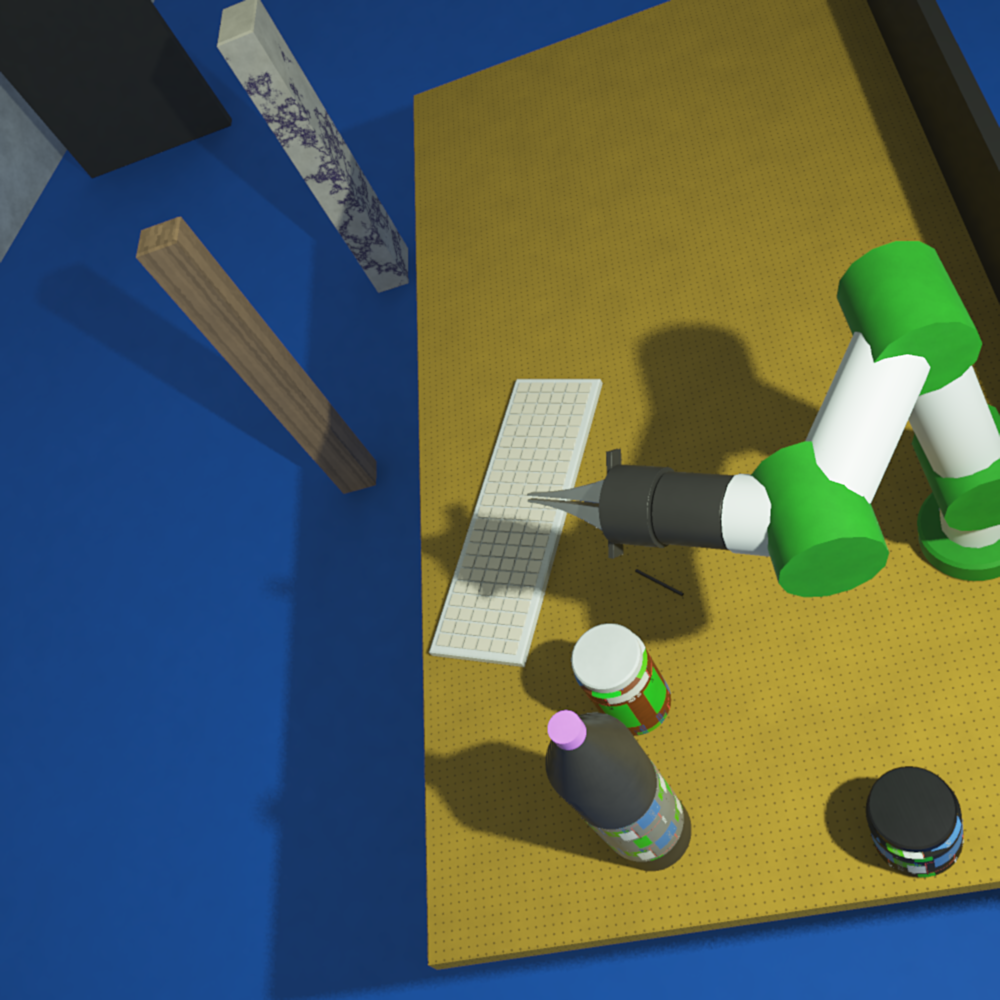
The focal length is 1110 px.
Between the keyboard at (514, 527) and the bottle at (617, 789), the one that comes first in depth is the bottle.
The z-distance from the camera to the jar at (915, 821) is 1.02 meters.
Point (573, 439) lies at roughly 1.50 meters from the camera.
Seen from the camera, point (789, 877) lies at a depth of 1.13 meters.
